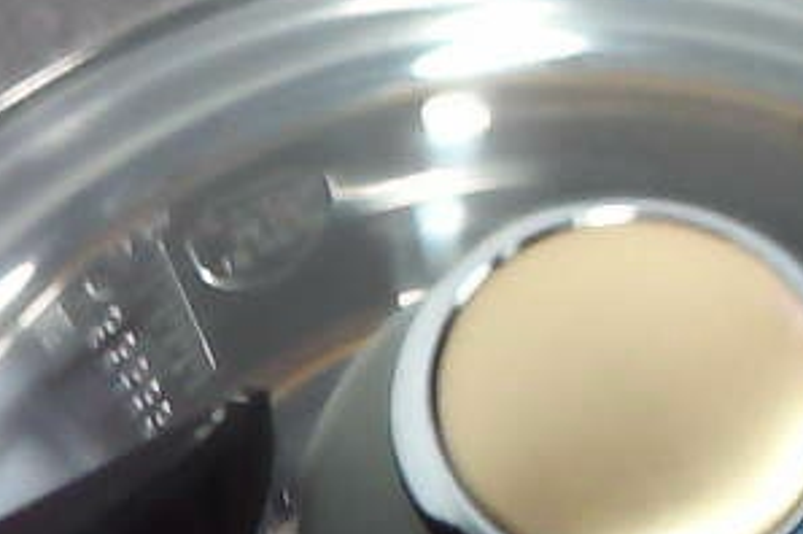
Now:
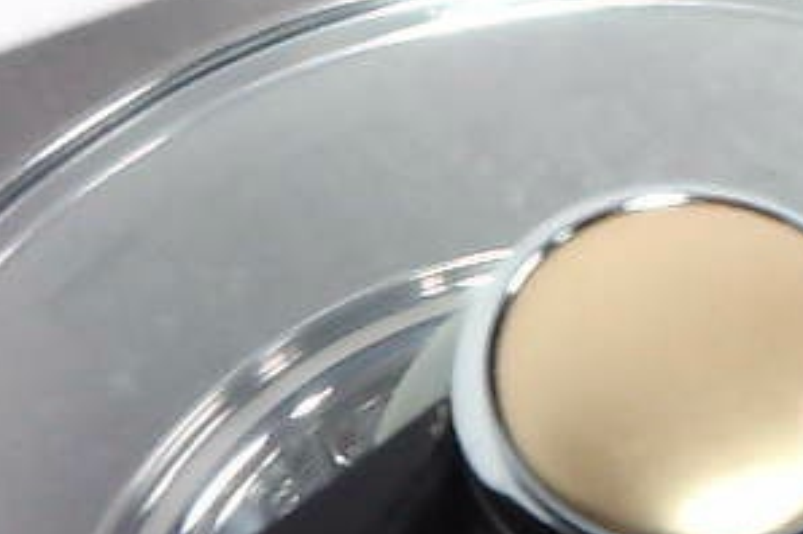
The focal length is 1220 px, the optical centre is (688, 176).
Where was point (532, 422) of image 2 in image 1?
moved
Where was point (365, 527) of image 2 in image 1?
on the gripper
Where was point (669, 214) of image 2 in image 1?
moved
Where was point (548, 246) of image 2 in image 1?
moved
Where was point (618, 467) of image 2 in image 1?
moved
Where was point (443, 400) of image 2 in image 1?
moved
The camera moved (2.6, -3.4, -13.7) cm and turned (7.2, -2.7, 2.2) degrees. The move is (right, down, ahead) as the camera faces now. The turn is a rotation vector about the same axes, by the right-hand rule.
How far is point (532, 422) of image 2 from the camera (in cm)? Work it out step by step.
Match in image 1: it moved, so can't triangulate
Depth by eye: about 10.1 cm
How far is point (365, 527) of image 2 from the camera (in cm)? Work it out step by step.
Match in image 1: it moves with the camera, so can't triangulate
Depth by eye: about 9.7 cm
